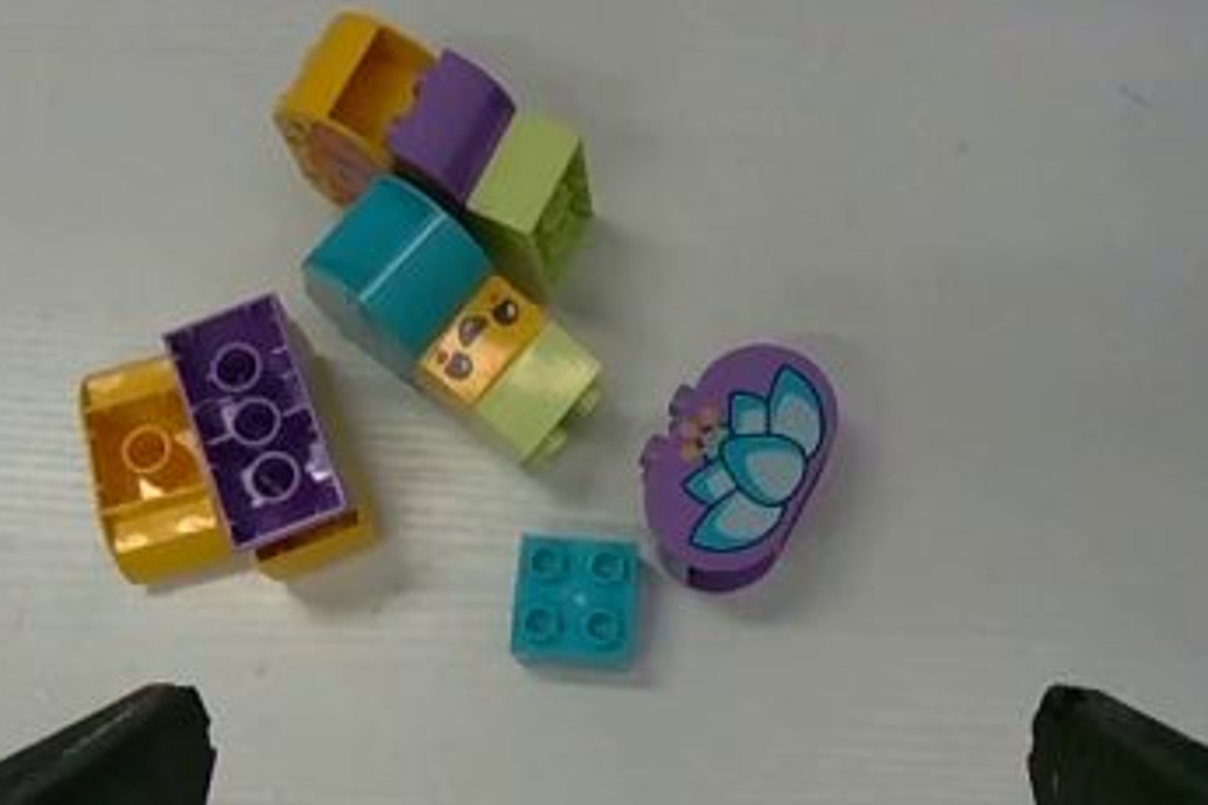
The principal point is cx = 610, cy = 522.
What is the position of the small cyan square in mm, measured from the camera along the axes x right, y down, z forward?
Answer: -8, 18, 362
